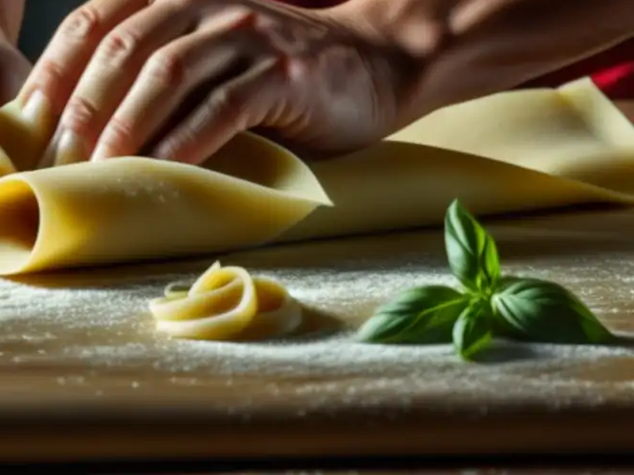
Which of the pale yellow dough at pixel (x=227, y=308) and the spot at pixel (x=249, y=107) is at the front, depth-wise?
The pale yellow dough at pixel (x=227, y=308).
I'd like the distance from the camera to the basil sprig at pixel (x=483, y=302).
About 66.4 centimetres.
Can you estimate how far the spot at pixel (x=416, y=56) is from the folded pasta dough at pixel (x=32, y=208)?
About 16.6 centimetres.
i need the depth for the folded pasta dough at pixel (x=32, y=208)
About 75.6 centimetres.
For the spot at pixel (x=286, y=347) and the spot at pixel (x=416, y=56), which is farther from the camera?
The spot at pixel (x=416, y=56).
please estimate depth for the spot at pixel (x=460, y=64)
About 84.2 centimetres.
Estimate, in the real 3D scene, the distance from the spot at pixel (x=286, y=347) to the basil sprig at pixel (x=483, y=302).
About 6.1 centimetres.
